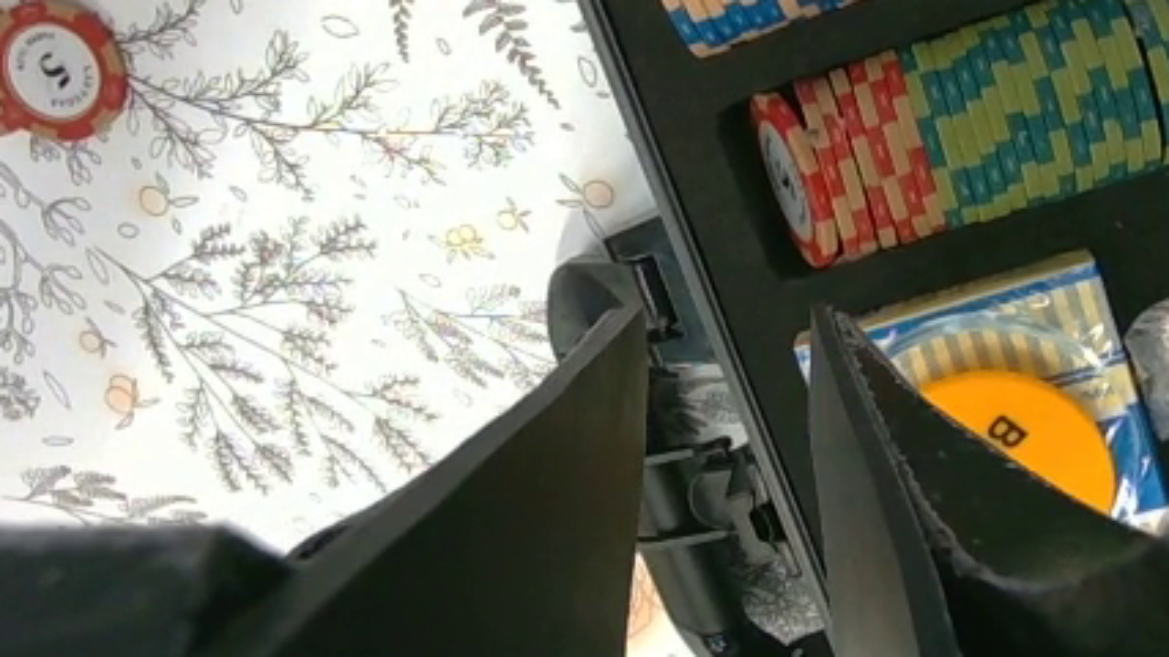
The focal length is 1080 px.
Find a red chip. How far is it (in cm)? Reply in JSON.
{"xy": [53, 64], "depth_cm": 29.9}
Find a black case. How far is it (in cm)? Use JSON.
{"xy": [1162, 234], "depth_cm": 22.0}
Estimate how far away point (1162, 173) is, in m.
0.212
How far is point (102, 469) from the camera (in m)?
0.342
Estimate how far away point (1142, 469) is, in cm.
21.9
